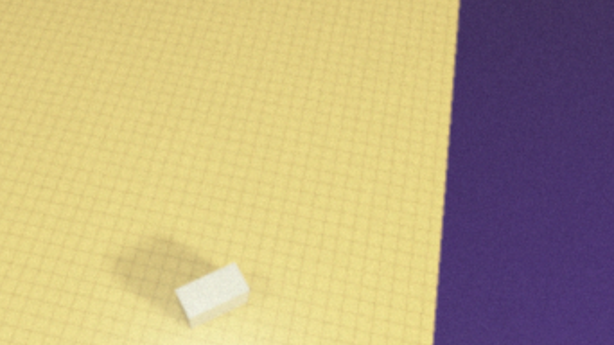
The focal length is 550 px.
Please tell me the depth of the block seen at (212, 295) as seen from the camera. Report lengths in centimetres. 35.6
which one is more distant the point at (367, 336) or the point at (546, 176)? point at (546, 176)
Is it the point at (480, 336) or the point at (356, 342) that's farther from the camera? point at (480, 336)
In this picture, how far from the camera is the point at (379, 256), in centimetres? 42.2
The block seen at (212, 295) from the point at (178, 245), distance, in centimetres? 6.1
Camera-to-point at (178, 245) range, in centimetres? 40.0
